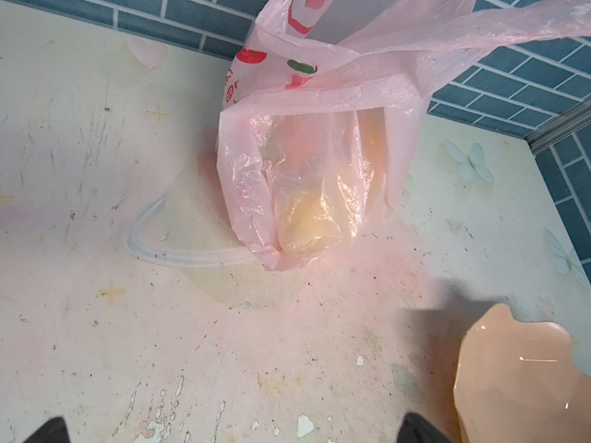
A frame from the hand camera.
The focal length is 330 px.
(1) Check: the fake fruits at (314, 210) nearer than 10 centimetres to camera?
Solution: no
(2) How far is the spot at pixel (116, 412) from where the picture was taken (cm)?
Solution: 26.4 centimetres
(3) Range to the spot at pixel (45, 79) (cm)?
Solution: 34.9 centimetres
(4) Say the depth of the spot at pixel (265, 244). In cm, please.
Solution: 34.7 centimetres
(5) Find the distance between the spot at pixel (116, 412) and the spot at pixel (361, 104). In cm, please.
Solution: 32.3 centimetres
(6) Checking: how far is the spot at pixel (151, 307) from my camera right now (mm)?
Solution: 312 millimetres
